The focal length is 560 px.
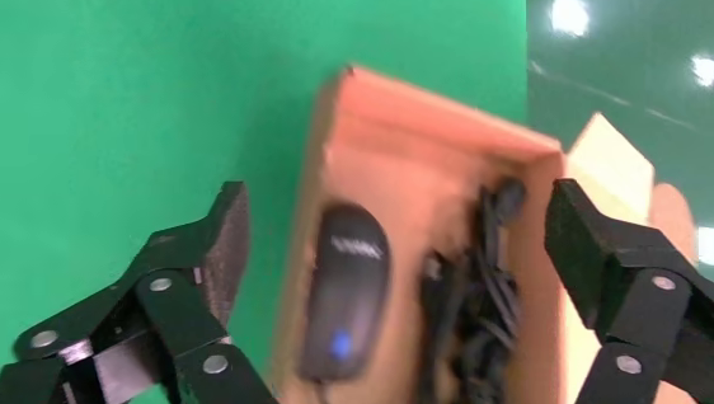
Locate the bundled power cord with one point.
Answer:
(471, 314)

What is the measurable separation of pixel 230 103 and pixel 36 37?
10.9 centimetres

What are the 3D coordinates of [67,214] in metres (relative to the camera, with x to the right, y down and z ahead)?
(-0.150, 0.006, 0.290)

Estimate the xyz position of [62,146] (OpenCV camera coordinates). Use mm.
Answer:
(-156, -30, 294)

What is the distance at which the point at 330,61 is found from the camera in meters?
0.38

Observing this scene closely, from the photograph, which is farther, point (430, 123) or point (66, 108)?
point (430, 123)

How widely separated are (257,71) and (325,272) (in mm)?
137

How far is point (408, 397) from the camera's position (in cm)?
36.0

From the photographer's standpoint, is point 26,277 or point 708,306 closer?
point 708,306

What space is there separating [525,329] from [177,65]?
0.29 meters

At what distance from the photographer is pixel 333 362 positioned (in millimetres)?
320

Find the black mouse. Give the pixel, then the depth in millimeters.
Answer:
(342, 287), 318 millimeters

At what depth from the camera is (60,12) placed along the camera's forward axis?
305mm

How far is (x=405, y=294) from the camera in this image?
0.37 m

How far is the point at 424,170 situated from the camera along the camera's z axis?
1.303 feet

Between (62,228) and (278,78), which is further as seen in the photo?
(278,78)

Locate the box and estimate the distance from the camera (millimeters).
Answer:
[384,142], 385 millimeters

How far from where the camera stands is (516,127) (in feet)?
1.27

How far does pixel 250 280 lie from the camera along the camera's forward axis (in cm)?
32.8

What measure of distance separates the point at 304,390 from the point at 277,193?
11.8 centimetres
